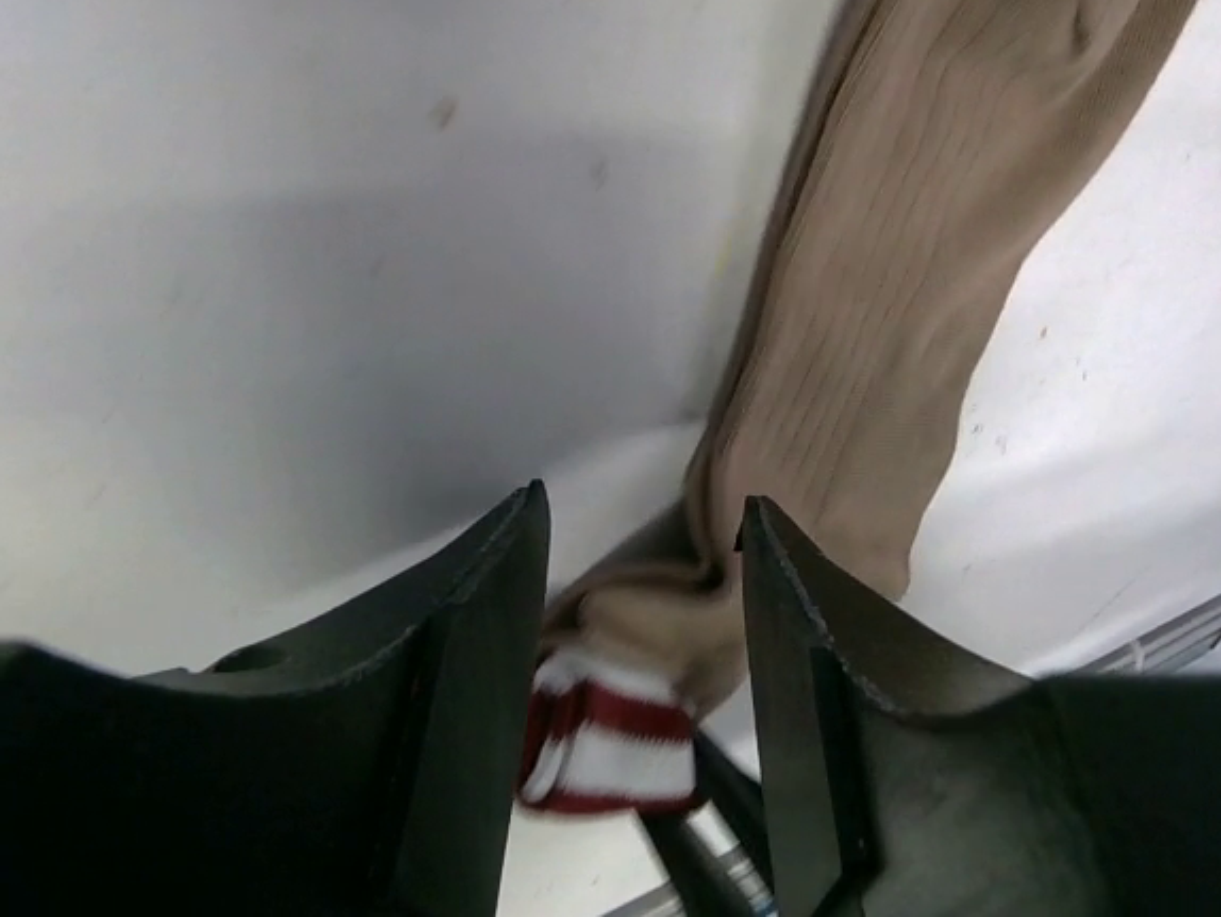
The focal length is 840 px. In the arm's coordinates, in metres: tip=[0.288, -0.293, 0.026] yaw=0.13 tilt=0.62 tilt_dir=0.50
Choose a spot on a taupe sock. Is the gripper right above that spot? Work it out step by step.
Taupe sock: pixel (1000, 45)
Spot straight below the gripper: (599, 459)
Error right in the picture ≈ 0.079 m
Error up in the picture ≈ 0.067 m
Picture right, in the arm's axes = (cos(yaw), sin(yaw)) = (cos(0.13), sin(0.13)) = (0.992, 0.130)
Picture up, in the arm's axes = (-sin(yaw), cos(yaw)) = (-0.130, 0.992)
Move = error right * picture right + error up * picture up = 0.079 * (0.992, 0.130) + 0.067 * (-0.130, 0.992) = (0.070, 0.077) m
Target = tip + move = (0.288, -0.293) + (0.070, 0.077) = (0.358, -0.216) m
Distance to move = sqrt(0.070^2 + 0.077^2) = 0.104 m
Lined up (within 0.02 m)? 0.104 >= 0.02, so no
